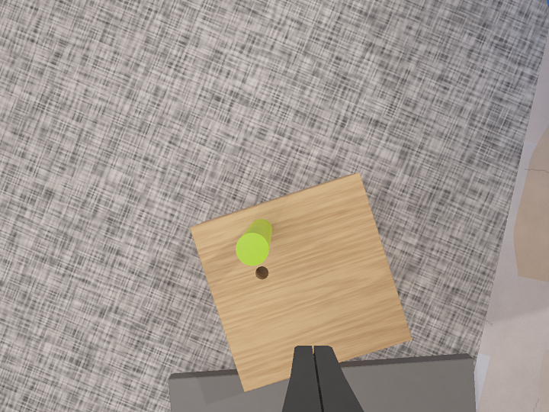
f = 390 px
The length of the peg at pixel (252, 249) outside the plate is 6.5 cm.
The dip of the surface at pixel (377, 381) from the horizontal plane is 0 degrees.
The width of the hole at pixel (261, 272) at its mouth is 0.7 cm.
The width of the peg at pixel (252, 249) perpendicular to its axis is 1.2 cm.
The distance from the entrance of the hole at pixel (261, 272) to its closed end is 1.4 cm.
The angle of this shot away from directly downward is 3 degrees.
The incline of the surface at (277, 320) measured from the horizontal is 0 degrees.
